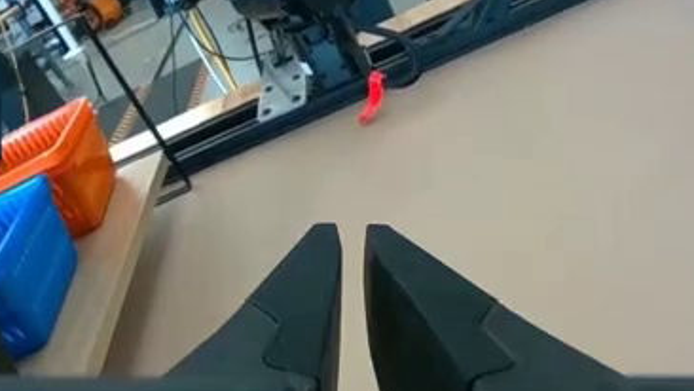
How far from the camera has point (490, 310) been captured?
74 mm

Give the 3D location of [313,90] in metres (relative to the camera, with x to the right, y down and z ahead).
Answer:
(-0.032, -0.099, 0.569)

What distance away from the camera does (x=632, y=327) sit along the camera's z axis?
0.886 feet

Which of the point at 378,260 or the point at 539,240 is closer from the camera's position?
the point at 378,260

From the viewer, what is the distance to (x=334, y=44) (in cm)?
53.1

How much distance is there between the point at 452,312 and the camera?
7.4cm

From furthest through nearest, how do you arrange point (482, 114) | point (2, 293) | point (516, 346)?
1. point (482, 114)
2. point (2, 293)
3. point (516, 346)

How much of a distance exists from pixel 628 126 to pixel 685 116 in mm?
30

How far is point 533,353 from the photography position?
64 mm

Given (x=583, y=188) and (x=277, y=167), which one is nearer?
(x=583, y=188)

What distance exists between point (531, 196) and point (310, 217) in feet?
0.515

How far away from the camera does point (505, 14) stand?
54.4 cm

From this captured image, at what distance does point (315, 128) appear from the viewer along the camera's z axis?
1.860ft

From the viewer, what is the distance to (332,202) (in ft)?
1.478

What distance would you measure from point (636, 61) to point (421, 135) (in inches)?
6.09

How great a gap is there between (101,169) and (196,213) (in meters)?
0.089

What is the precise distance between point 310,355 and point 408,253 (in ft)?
0.110

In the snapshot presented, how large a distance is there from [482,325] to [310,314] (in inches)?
0.75

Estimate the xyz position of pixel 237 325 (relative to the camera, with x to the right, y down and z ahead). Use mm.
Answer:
(-12, 14, 69)

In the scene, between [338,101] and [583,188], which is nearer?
[583,188]

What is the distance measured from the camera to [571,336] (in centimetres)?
27.8

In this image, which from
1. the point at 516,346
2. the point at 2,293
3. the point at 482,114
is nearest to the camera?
the point at 516,346

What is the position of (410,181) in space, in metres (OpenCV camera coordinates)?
(0.043, -0.010, 0.429)
